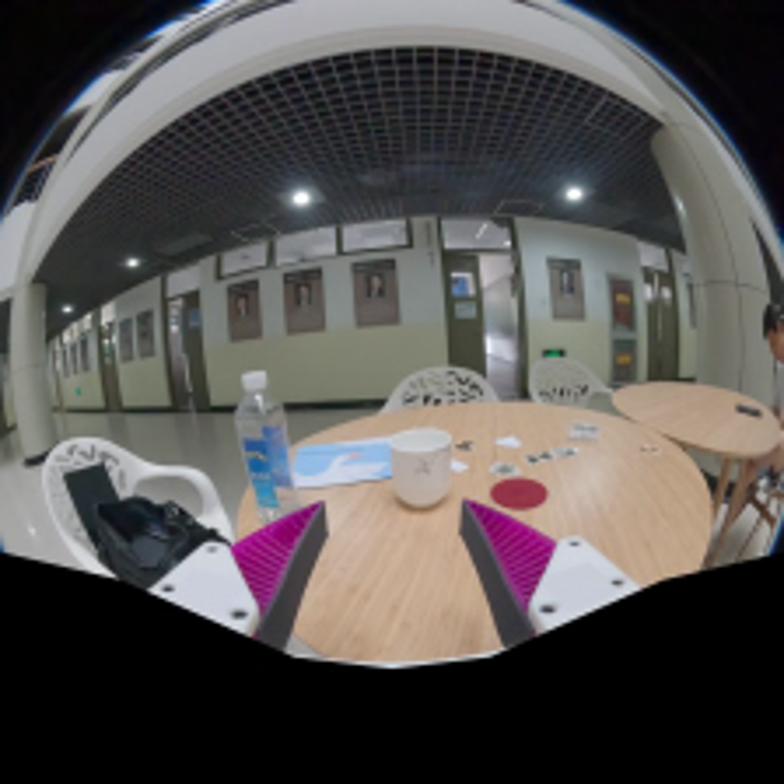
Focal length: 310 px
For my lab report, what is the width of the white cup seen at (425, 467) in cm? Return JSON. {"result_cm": 7.6}
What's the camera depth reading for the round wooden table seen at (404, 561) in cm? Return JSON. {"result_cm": 30.6}
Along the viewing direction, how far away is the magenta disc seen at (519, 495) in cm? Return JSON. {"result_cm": 41.9}
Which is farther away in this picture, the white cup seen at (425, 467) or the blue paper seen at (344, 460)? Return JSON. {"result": "blue paper"}
